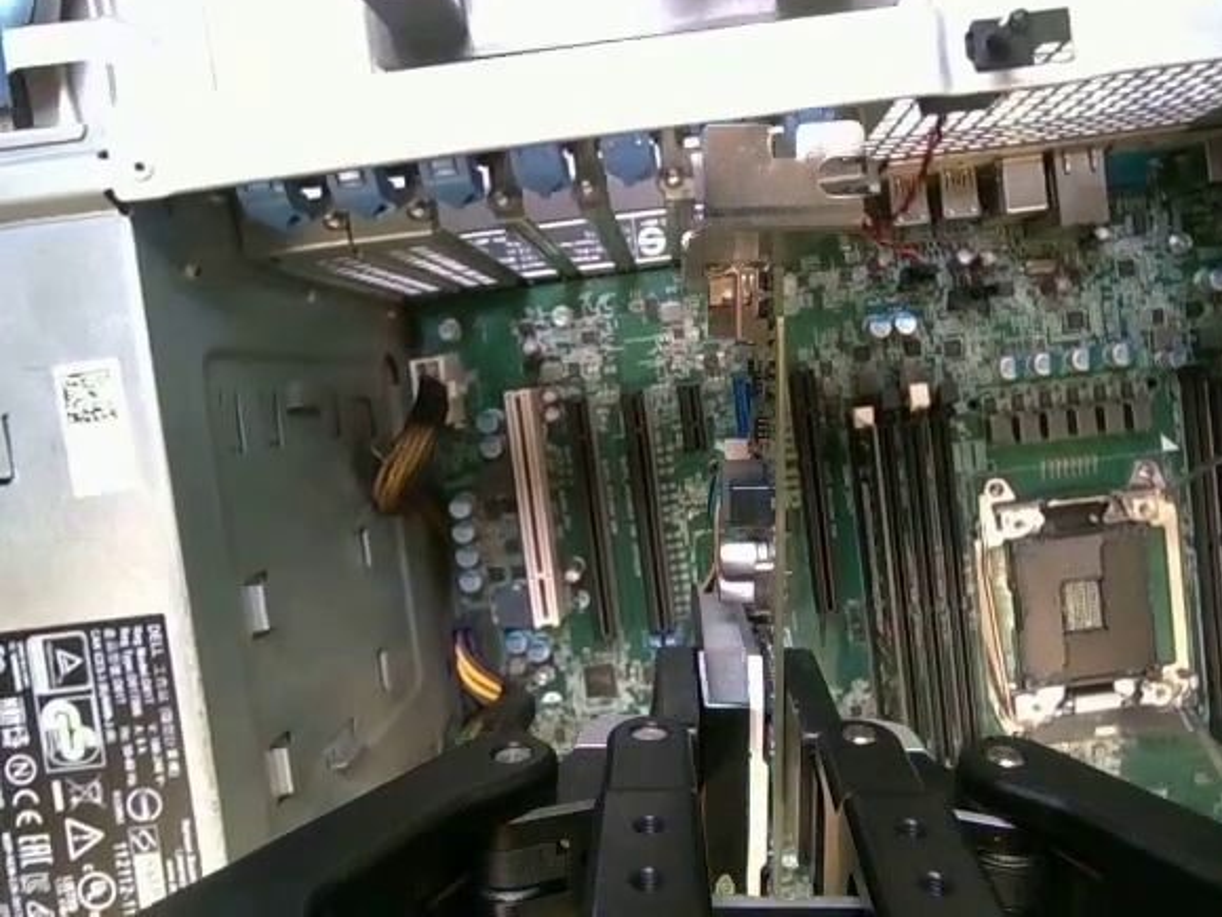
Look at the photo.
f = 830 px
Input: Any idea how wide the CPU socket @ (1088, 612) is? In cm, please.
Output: 7.3 centimetres.
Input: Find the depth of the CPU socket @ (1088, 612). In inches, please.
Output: 12.1 inches.
